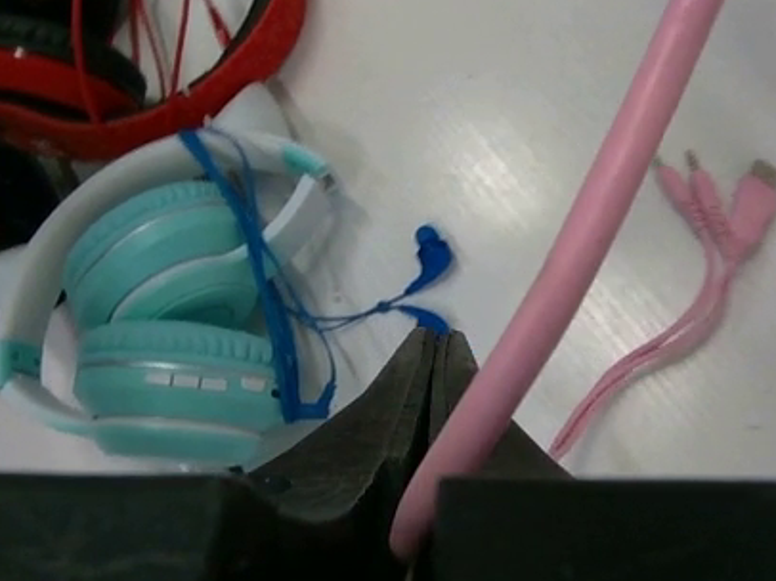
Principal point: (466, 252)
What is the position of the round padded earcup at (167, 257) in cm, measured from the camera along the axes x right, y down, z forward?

(-12.4, 0.2, 31.1)

